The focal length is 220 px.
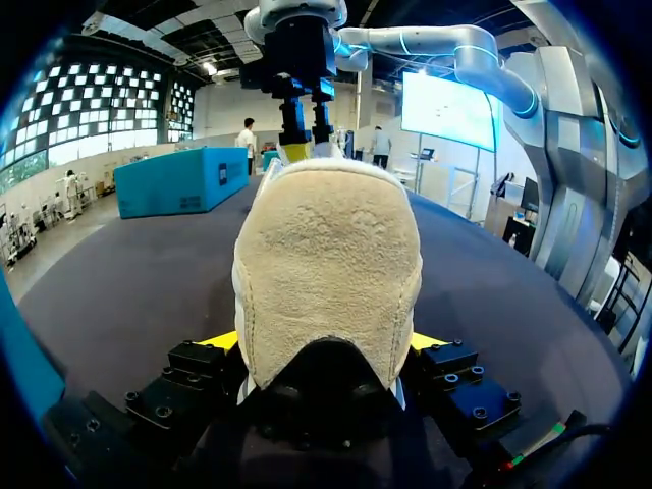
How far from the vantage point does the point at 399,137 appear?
11.677ft

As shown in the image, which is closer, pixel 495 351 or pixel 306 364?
pixel 306 364

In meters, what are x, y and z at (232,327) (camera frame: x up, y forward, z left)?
(-0.060, 0.147, 0.070)

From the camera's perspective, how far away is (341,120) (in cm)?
548.8

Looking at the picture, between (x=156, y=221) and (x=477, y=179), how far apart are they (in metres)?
3.597

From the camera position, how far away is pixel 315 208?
0.235ft

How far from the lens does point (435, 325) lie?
6.18 inches

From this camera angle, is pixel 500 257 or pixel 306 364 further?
pixel 500 257

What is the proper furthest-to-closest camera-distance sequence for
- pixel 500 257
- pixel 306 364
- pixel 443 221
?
pixel 443 221 > pixel 500 257 > pixel 306 364

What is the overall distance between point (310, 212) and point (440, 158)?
4083 millimetres

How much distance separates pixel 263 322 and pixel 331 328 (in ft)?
0.081

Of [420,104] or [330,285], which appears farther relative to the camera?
[420,104]

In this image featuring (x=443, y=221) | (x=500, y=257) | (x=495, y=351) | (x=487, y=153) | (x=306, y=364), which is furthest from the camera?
(x=487, y=153)

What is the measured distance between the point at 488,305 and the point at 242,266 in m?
0.237

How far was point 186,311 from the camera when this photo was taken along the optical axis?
15.4 cm

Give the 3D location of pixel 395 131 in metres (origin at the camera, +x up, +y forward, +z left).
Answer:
(2.514, 3.939, -1.533)

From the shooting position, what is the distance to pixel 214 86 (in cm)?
461.6

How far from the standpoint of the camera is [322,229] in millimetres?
72

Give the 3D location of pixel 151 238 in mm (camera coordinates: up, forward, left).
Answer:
(18, 278, 292)

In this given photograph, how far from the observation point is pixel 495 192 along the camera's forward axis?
2.234 metres

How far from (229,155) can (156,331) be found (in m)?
0.510

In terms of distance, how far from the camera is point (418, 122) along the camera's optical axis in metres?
1.618
